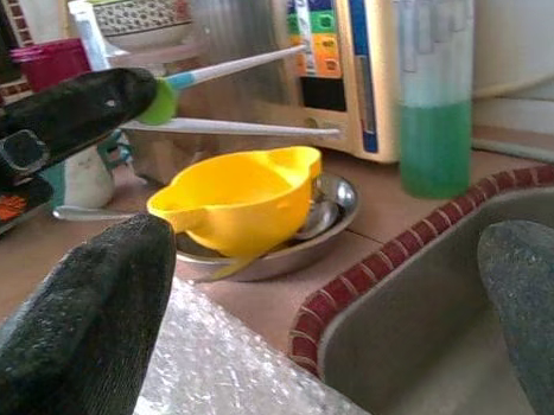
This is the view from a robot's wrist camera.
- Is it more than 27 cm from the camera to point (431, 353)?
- yes
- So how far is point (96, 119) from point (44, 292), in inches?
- Roughly 7.0 in.
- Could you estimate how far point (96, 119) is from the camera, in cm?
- 22.9 cm.
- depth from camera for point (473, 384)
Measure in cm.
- It's about 40.3 cm away.
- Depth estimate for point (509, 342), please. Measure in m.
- Estimated at 0.088 m.
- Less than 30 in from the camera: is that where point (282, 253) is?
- yes
